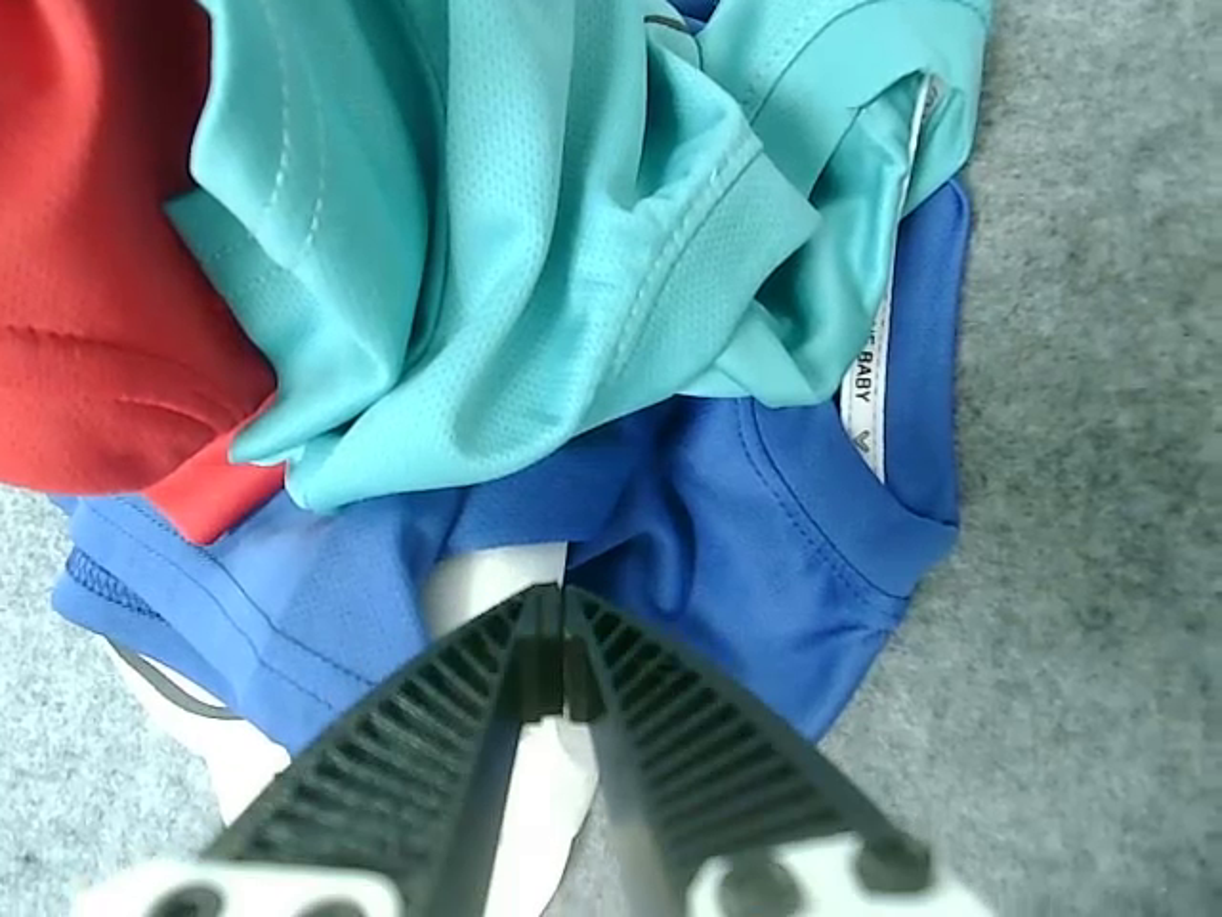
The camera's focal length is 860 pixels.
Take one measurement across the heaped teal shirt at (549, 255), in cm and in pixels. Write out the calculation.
True size ≈ 14.0 cm
Endpoints: (197, 255), (892, 255)
Apparent size = 892 - 197 = 695 px
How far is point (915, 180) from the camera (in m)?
0.20
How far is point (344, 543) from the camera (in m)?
0.16
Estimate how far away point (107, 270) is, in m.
0.12
